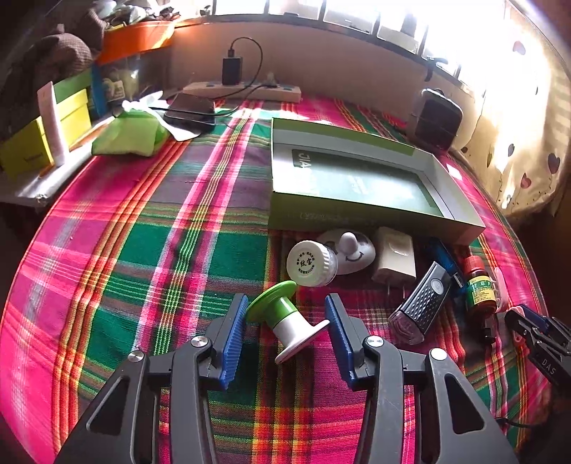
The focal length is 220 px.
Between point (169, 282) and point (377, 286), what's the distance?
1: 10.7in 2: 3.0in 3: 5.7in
3
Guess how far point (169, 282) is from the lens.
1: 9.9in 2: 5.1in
2
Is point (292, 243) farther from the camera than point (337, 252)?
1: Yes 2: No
1
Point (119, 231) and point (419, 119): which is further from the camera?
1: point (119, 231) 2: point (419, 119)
2
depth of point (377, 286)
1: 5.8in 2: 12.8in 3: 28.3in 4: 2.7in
1
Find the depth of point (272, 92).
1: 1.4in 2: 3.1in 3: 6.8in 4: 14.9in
4
